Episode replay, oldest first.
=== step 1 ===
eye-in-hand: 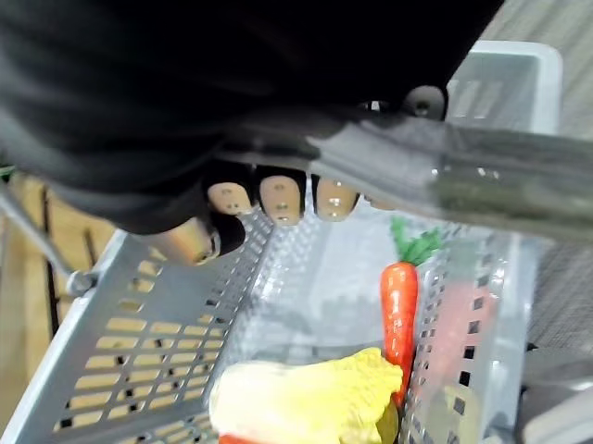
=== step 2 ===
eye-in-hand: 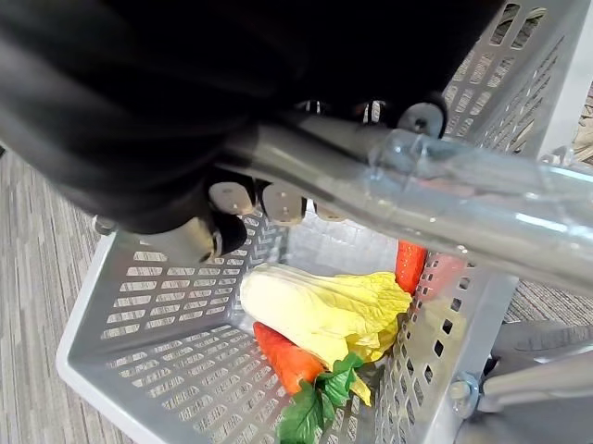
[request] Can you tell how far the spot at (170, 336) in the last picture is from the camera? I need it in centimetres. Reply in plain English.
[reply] About 31.8 cm.
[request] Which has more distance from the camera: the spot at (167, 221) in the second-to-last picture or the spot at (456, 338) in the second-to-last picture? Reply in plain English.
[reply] My answer is the spot at (456, 338) in the second-to-last picture.
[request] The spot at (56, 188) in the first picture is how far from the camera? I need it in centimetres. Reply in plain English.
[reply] Roughly 6.0 cm.
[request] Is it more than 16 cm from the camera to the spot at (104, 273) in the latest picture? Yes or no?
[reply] Yes.
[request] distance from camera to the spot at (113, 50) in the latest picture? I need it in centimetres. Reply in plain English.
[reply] Close to 4.4 cm.
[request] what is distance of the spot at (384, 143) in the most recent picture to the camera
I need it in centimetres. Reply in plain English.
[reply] It's roughly 6.6 cm from the lens.
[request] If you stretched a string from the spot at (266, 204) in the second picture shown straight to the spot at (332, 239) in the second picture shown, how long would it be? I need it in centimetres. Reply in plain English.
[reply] Just about 32.3 cm.
